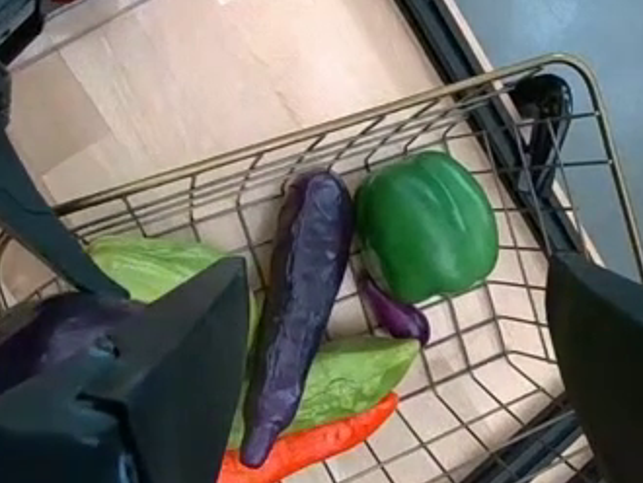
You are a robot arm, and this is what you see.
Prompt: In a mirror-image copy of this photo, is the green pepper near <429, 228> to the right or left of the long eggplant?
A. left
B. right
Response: A.

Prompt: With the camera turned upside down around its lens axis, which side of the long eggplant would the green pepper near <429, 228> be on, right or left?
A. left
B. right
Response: A.

